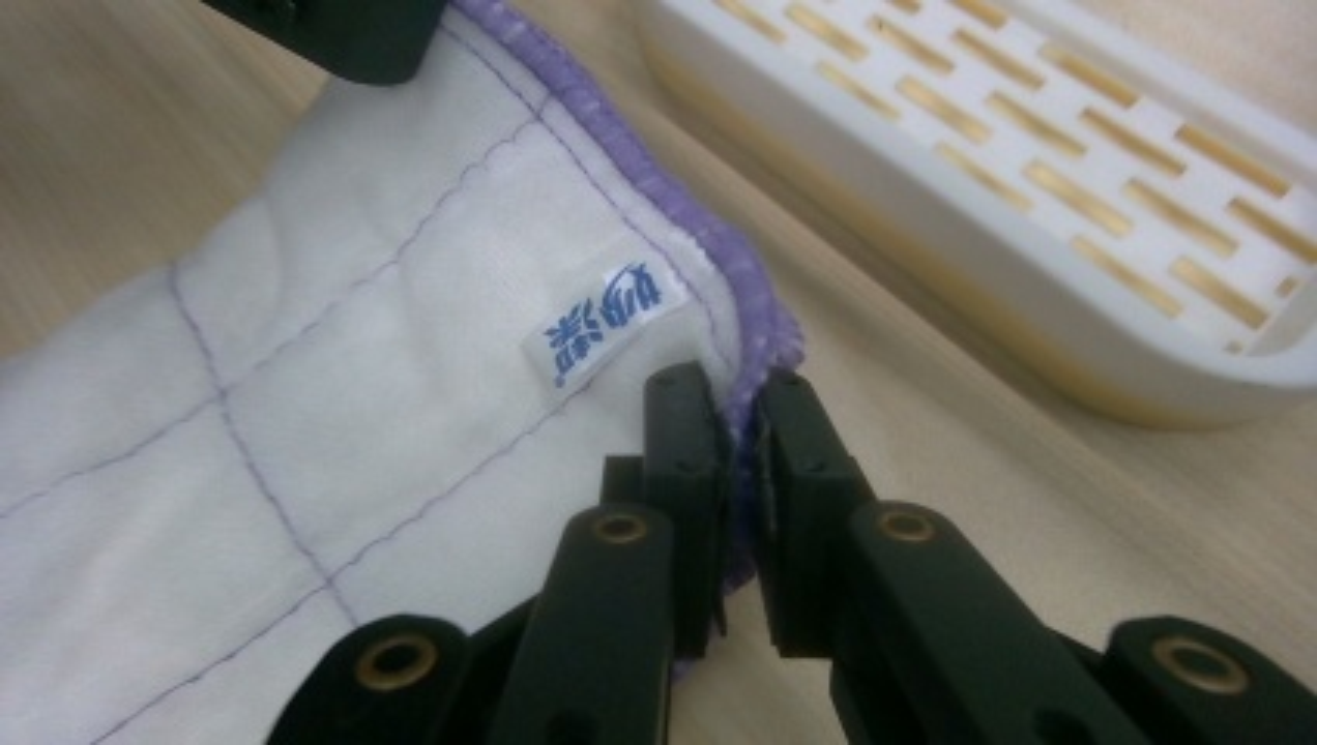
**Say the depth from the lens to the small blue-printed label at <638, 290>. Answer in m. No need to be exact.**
0.10 m or so.

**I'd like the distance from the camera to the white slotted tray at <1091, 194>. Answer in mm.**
Roughly 129 mm from the viewpoint.

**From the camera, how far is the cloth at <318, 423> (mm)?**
About 122 mm.

